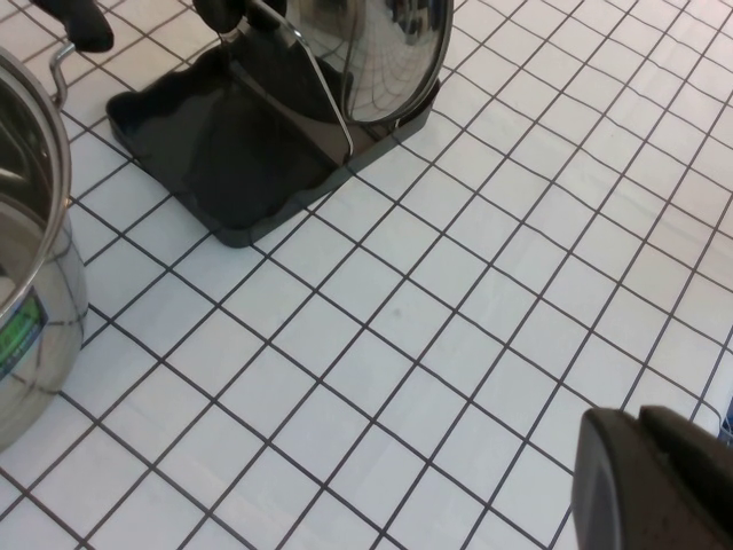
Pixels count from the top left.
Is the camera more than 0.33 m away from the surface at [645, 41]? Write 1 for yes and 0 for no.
1

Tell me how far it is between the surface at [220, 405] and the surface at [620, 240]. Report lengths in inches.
I get 12.3 in.

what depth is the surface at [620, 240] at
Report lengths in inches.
Maybe 20.2 in.

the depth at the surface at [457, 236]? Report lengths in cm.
It's about 49.2 cm away.

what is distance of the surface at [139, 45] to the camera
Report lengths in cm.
I'd say 54.1 cm.

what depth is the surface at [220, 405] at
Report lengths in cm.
Approximately 39.9 cm.

